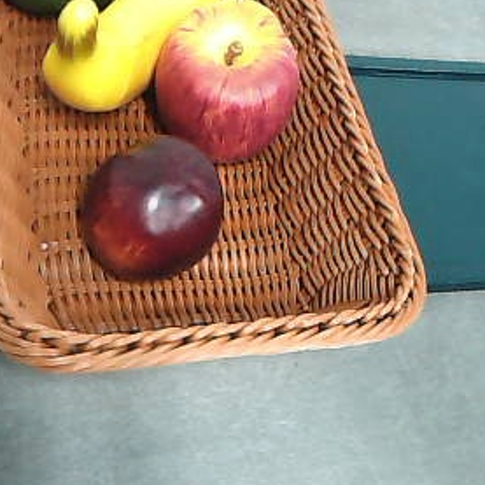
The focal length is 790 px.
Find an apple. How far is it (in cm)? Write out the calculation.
Pixel: (228, 77)
Edge pixels: (168, 38), (291, 115)
Size in pixels = sqrt((291 - 168)**2 + (115 - 38)**2) = 145 px
Physical size ~ 6.7 cm
Distance = focal length * physical size / size in pixels = 790 * 6.7 / 145 = 36.5 cm
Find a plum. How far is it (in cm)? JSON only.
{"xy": [151, 207], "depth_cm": 32.8}
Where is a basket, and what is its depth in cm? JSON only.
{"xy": [2, 254], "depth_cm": 30.9}
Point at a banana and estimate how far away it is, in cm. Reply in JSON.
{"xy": [147, 7], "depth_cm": 38.8}
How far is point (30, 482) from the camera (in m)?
0.33
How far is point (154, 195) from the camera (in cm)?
32.8
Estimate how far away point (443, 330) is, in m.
0.43
